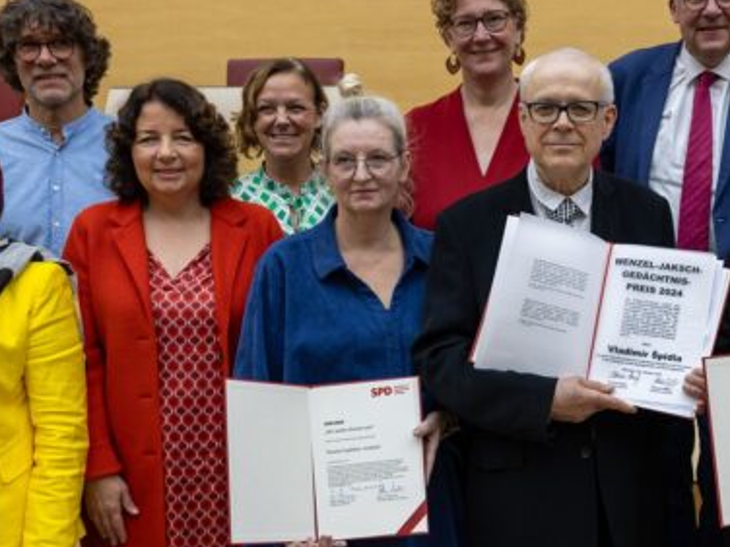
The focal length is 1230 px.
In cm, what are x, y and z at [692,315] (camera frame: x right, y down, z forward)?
(57, 7, 210)

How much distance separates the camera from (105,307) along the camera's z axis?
2.49 m

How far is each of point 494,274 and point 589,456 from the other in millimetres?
375

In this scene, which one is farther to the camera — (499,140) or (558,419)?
(499,140)

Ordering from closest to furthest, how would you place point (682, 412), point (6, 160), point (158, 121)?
point (682, 412), point (158, 121), point (6, 160)

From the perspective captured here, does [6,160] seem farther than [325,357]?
Yes

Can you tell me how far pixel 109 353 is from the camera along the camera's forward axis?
2.50 metres

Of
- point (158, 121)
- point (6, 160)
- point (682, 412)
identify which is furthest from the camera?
point (6, 160)

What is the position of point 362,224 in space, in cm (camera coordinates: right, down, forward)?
(0, -9, 238)

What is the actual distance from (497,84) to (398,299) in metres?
0.67

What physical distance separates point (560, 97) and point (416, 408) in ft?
2.00

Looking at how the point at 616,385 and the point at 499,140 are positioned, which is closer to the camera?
the point at 616,385

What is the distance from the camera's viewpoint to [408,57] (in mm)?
6147

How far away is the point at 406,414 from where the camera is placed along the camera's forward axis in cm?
225

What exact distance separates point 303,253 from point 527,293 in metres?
0.47

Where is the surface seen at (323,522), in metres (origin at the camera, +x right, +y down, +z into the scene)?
(-0.07, 0.45, 2.25)

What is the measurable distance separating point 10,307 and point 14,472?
0.31 meters

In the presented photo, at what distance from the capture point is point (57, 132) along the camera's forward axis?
10.1 ft

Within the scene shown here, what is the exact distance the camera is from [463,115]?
2824 millimetres

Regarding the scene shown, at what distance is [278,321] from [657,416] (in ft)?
2.43

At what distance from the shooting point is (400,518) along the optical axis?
2222mm

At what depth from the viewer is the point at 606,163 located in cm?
285

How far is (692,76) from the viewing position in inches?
109
